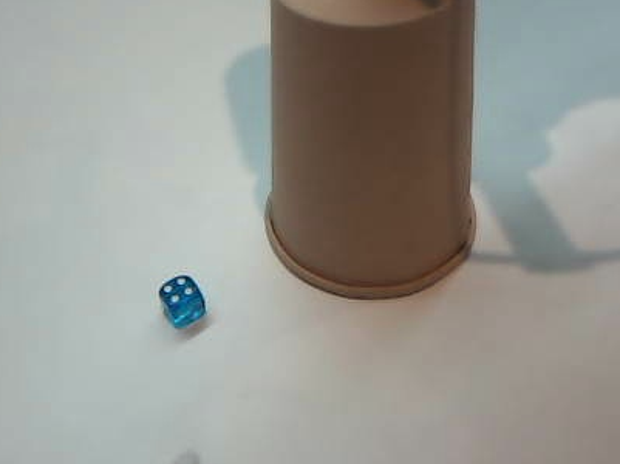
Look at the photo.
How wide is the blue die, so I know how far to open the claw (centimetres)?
roughly 1.2 cm
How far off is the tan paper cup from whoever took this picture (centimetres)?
roughly 20.7 cm
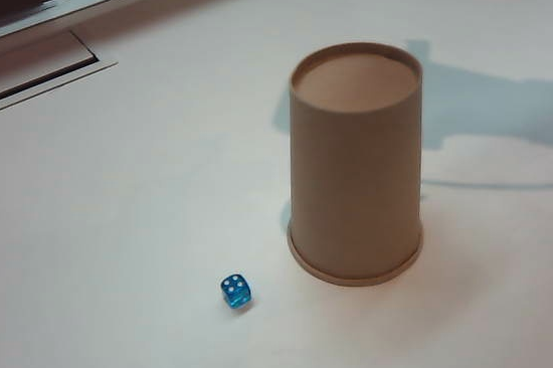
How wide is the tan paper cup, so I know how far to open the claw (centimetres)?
roughly 5.7 cm
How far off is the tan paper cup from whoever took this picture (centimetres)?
roughly 18.0 cm
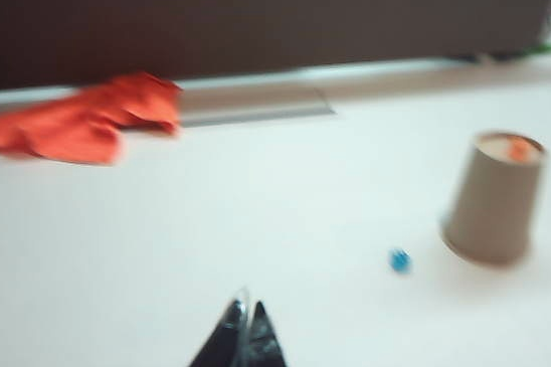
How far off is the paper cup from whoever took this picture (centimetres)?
roughly 35.4 cm
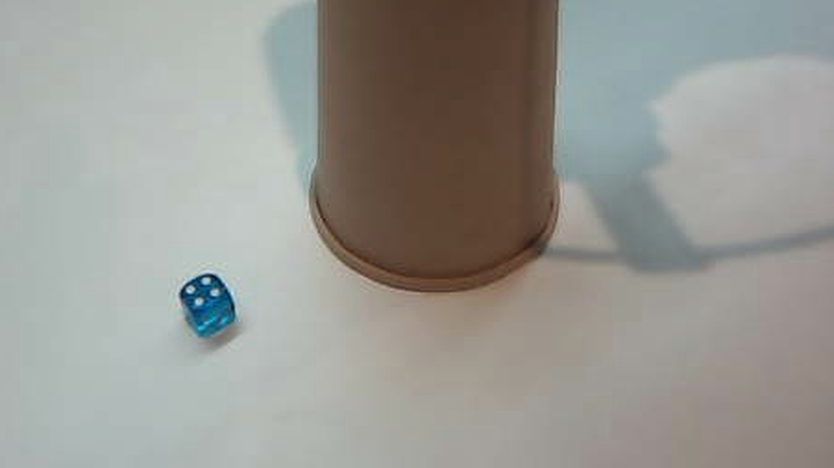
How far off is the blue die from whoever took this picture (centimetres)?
roughly 21.8 cm
